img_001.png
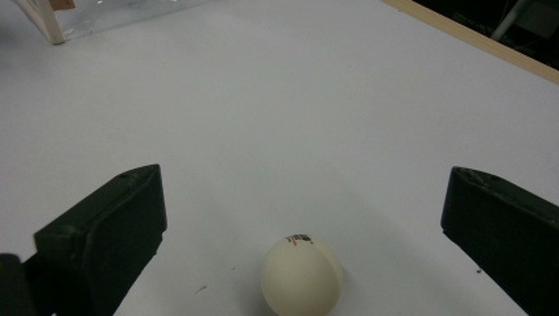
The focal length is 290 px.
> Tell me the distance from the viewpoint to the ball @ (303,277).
12.2 centimetres
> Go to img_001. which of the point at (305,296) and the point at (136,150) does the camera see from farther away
The point at (136,150)
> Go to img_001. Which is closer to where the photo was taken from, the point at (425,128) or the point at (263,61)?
The point at (425,128)
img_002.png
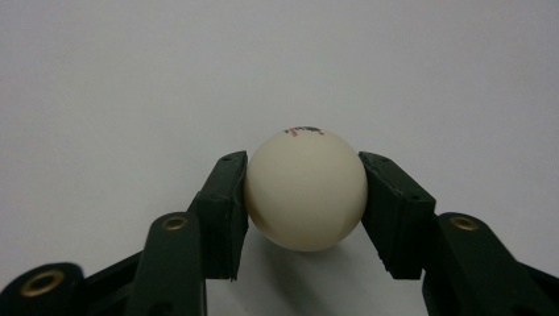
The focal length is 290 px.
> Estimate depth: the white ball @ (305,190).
7.2 centimetres
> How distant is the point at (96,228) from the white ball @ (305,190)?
9.1 centimetres
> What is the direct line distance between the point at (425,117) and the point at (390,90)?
2.5 centimetres
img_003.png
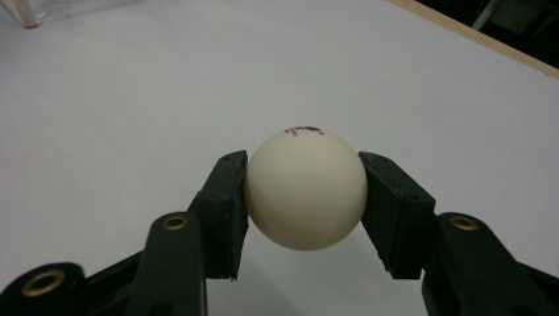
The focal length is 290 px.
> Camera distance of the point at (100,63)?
22.7 centimetres
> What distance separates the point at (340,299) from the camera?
14.2 centimetres
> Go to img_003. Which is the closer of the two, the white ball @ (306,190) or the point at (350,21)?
The white ball @ (306,190)
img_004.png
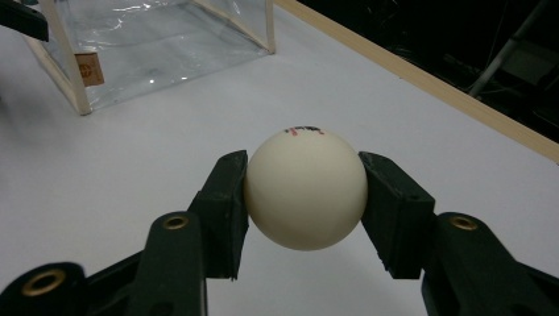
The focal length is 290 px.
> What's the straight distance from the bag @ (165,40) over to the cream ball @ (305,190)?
39.0 centimetres
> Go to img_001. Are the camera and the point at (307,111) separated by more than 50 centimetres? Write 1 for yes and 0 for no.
0
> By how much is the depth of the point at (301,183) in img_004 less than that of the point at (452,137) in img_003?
14.8 centimetres
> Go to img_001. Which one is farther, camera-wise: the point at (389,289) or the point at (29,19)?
The point at (29,19)
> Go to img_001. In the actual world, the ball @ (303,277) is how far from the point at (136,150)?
14.3 centimetres
